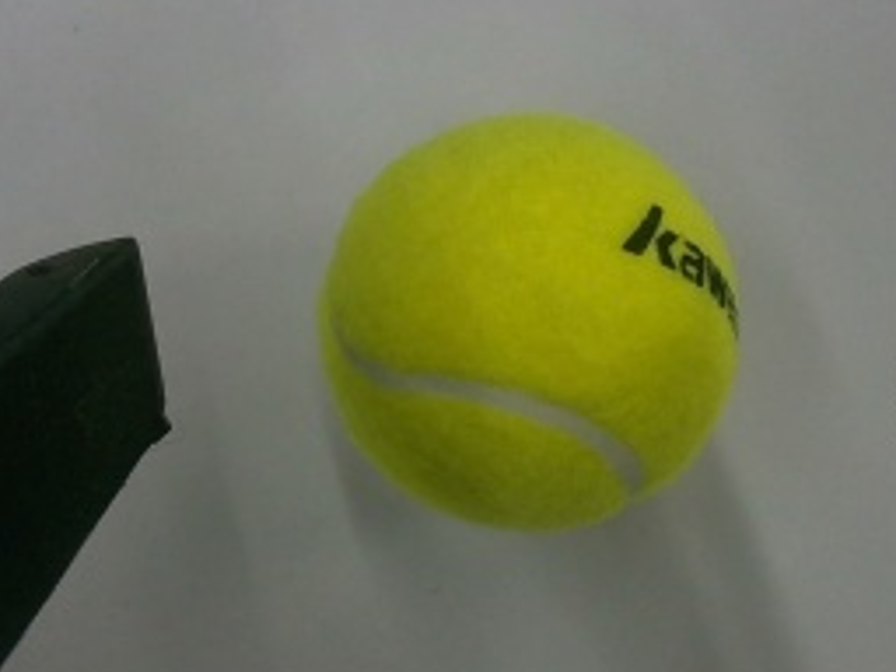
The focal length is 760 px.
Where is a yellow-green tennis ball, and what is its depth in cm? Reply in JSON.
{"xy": [526, 302], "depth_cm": 9.4}
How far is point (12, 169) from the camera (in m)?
0.17
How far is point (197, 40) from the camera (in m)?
0.18
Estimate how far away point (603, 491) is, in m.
0.10
